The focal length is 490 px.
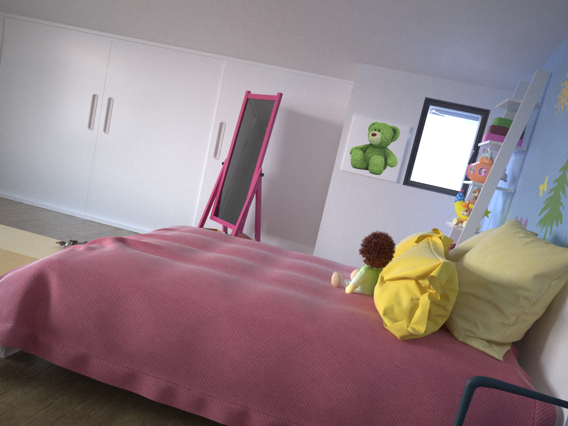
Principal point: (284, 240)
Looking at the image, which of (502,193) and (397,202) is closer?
(502,193)

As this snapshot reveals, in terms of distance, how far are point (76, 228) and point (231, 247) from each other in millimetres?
2276

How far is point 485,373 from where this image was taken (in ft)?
5.63

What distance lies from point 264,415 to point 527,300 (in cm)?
105

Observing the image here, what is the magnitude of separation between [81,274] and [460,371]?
4.72ft

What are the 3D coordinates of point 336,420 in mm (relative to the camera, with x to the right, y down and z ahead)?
(178, 606, 1653)

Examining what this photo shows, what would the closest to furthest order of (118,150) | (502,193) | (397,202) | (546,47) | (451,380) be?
(451,380) < (546,47) < (502,193) < (397,202) < (118,150)

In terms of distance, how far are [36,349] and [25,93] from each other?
3855 millimetres

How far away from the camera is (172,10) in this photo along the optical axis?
3.77 m

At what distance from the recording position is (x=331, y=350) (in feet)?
5.66

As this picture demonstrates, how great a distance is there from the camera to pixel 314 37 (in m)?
3.62

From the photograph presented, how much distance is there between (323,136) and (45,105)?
108 inches

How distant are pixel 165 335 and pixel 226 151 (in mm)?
2961

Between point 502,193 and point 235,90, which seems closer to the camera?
point 502,193

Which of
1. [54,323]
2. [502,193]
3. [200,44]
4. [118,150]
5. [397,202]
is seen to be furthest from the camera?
[118,150]

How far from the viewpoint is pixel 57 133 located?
479 cm

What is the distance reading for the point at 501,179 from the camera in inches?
124

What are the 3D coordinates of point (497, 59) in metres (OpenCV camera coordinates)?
(1.42, -1.20, 3.27)

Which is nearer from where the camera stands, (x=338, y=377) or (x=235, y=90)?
(x=338, y=377)

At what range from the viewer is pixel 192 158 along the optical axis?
458cm

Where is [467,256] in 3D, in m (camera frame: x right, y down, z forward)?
(0.80, 0.07, 2.16)

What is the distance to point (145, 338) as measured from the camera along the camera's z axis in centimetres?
176

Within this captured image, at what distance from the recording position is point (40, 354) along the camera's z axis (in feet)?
5.92
